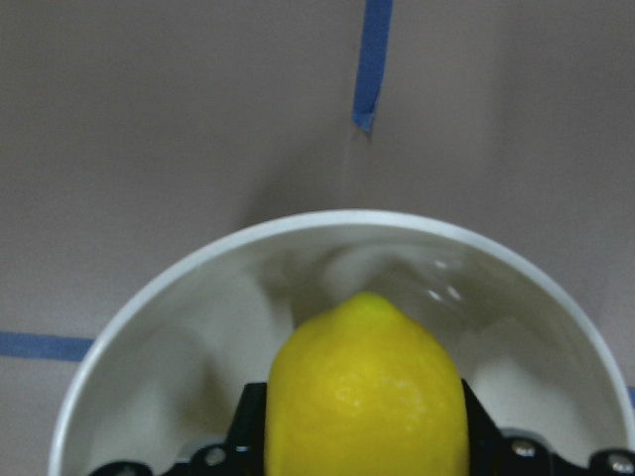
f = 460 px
The distance from the lemon at [365, 397] to the bowl at [327, 222] is 6 cm.
In camera coordinates, the lemon at [365, 397] has a depth of 12 cm.
From the viewpoint of this photo, the bowl at [327, 222] is 15 cm away.
distance from the spot at [19, 96] to the spot at [291, 95] is roughly 10 cm
As the crow flies, the spot at [443, 445] to the spot at [129, 53] is 16 cm.
Measured from the camera, the spot at [50, 148] is 17 cm away.
The nearer to the camera, of the spot at [366, 111] and the spot at [443, 445], is the spot at [443, 445].
Seen from the camera, the spot at [19, 96] lies at a depth of 17 cm.
